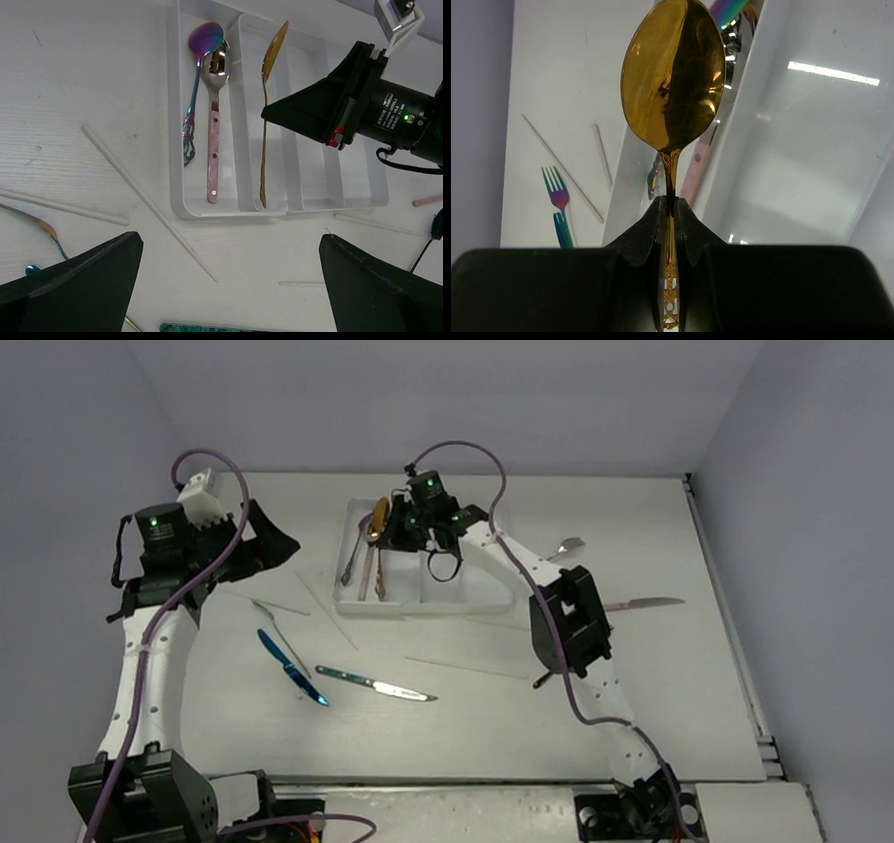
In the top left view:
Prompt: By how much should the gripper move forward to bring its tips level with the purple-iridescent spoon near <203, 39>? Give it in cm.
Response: About 32.1 cm.

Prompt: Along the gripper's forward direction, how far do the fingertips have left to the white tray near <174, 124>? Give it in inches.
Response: Looks like 9.0 in.

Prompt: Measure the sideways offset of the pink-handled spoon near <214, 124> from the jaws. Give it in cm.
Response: About 3.1 cm left, I think.

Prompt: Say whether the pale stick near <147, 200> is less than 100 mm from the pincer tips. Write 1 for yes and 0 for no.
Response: 0

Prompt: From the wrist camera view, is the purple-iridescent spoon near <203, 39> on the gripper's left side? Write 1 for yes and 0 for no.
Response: 1

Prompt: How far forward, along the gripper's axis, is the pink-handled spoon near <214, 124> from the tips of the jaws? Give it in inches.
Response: 9.8 in in the pointing direction.

